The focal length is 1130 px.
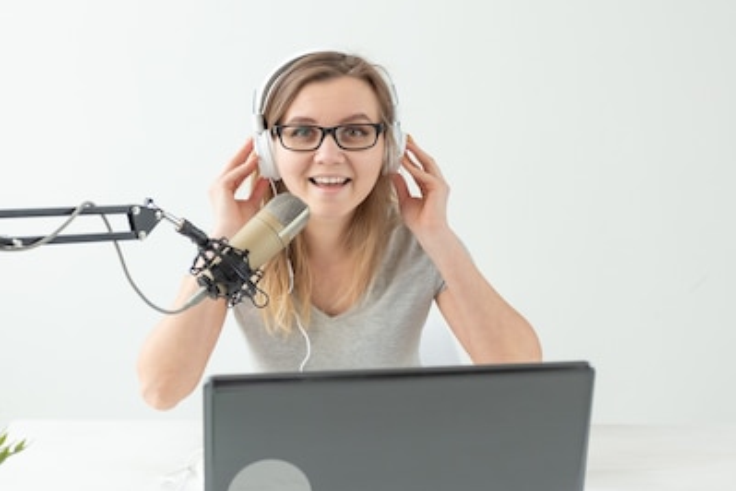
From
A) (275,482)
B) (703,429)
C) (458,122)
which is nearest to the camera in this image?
(275,482)

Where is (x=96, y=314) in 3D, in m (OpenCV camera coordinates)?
(-0.74, 0.19, 3.02)

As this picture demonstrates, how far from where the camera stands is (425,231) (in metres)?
1.89

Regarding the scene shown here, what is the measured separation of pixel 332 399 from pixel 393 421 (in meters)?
0.07

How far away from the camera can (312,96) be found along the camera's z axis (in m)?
1.80

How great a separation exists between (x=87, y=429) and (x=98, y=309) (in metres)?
1.34

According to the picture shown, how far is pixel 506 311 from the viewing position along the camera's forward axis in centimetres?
190

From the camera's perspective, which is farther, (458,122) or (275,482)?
(458,122)

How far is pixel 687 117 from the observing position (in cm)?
302

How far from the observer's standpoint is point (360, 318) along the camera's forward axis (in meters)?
1.93

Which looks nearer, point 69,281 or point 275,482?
point 275,482

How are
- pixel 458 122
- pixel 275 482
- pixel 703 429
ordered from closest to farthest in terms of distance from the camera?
pixel 275 482 < pixel 703 429 < pixel 458 122

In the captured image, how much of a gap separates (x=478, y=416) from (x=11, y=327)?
217 cm

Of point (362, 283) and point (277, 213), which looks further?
point (362, 283)

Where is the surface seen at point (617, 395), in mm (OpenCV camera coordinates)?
(687, 416, 3144)

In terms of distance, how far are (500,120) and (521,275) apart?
1.37ft

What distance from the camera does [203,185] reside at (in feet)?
9.80

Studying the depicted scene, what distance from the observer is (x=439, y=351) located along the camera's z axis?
1.99 meters

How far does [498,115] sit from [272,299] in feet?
4.18

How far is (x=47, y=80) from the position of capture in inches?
115

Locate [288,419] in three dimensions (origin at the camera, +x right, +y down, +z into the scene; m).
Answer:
(-0.08, 0.17, 1.09)

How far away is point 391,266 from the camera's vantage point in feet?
6.53

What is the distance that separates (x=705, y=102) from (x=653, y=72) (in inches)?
6.3
